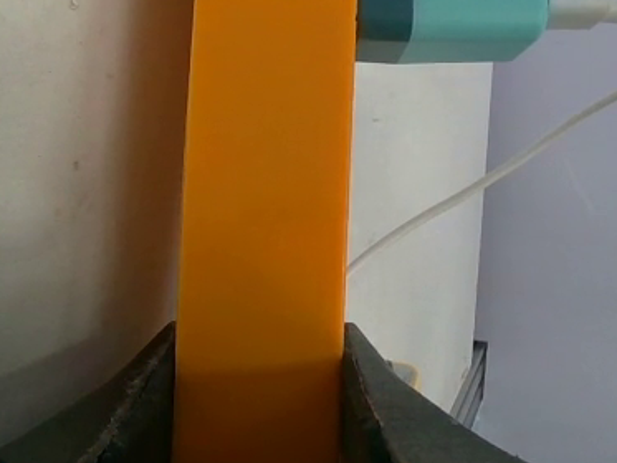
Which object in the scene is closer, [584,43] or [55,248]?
[55,248]

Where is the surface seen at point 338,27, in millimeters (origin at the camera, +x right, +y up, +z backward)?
(6, 39, -121)

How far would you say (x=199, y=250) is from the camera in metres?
0.118

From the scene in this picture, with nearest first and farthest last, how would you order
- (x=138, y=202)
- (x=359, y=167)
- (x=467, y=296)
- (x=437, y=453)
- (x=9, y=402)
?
(x=437, y=453)
(x=9, y=402)
(x=138, y=202)
(x=359, y=167)
(x=467, y=296)

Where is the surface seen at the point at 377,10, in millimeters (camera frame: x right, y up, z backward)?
(15, 48, -140)

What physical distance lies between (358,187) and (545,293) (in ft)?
1.686

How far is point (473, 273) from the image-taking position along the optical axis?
26.84 inches

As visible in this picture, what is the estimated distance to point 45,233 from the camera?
120 millimetres

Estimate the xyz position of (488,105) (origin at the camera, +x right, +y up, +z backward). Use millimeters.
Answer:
(180, 127, -645)

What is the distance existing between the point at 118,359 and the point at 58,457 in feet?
0.226

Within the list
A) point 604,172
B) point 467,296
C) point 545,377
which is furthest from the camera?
point 545,377

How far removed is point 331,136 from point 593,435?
744 millimetres

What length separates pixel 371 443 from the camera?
3.24 inches

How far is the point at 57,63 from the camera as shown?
0.119m

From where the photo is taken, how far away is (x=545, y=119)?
69.5 cm

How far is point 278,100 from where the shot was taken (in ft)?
0.393

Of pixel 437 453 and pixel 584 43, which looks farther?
pixel 584 43

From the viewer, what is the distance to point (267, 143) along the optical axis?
4.70 inches

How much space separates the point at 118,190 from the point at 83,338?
0.104 feet

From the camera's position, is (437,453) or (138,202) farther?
(138,202)

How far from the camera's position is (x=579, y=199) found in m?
0.699

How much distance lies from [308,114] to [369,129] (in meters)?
0.178
